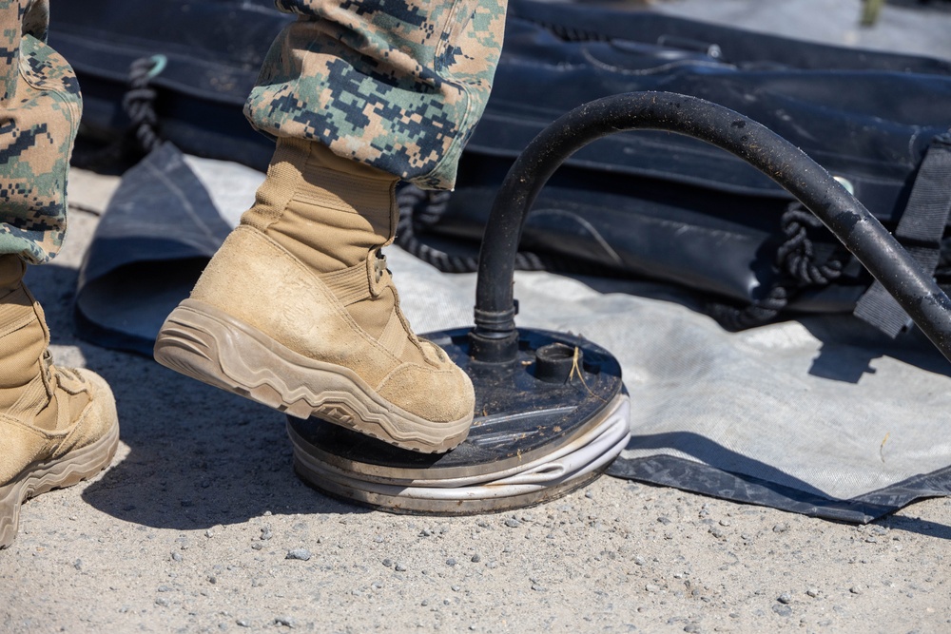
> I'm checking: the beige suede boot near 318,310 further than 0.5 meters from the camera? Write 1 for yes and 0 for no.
1
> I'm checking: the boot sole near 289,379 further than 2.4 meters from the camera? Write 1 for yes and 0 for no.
0
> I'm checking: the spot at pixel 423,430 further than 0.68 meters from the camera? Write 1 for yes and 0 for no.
1
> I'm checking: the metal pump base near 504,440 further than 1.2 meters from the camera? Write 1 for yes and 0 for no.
1
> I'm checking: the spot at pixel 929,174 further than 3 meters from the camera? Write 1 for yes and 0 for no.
0
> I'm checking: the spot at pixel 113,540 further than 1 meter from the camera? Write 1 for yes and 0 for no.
1
